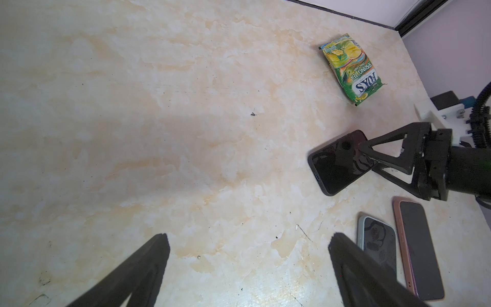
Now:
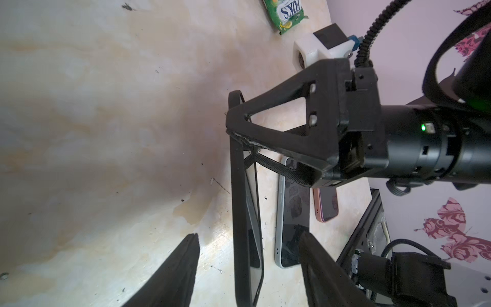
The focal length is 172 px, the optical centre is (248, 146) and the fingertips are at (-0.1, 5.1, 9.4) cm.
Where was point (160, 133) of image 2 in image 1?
[266, 188]
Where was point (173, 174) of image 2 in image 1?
[271, 217]
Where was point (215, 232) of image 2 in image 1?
[298, 270]
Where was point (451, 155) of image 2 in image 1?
out of view
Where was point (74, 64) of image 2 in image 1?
[229, 150]
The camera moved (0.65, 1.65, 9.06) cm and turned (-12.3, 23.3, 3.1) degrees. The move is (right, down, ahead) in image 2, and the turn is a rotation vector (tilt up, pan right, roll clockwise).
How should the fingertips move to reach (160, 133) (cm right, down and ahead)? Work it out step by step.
Match in image 1: (266, 188)
Lens distortion: small
Without the rotation = (266, 188) rotated by (12.3, -23.3, -3.1) degrees = (196, 152)
Parallax in x = 196 - 160 = 36 px
Pixels from centre = 196 - 248 = -52 px
Depth = (focal length * move right - pixels from centre * move ahead) / parallax = (172 * 0.65 - (-52) * 9.06) / 36 = (111.8 - (-471.12)) / 36 = 582.92 / 36 = 16.2 cm
Right of the camera = (x - centre x) * depth / focal length = (160 - 248) * 16.2 / 172 = -8.3 cm
Down from the camera = (y - centre y) * depth / focal length = (133 - 146) * 16.2 / 172 = -1.2 cm
Offset = (right, down, depth) - fingertips = (-8.3, -1.2, 16.2) - (-0.1, 5.1, 9.4) = (-8.2, -6.3, 6.8) cm
If I closed now, would that point be between the fingertips? no
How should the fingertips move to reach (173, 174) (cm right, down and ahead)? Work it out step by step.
Match in image 1: (271, 217)
Lens distortion: small
Without the rotation = (271, 217) rotated by (12.3, -23.3, -3.1) degrees = (203, 178)
Parallax in x = 203 - 173 = 30 px
Pixels from centre = 203 - 248 = -45 px
Depth = (focal length * move right - pixels from centre * move ahead) / parallax = (172 * 0.65 - (-45) * 9.06) / 30 = (111.8 - (-407.7)) / 30 = 519.5 / 30 = 17.3 cm
Right of the camera ~ -7.6 cm
Down from the camera ~ 2.6 cm
Offset = (right, down, depth) - fingertips = (-7.6, 2.6, 17.3) - (-0.1, 5.1, 9.4) = (-7.5, -2.5, 7.9) cm
If I closed now, would that point be between the fingertips? no
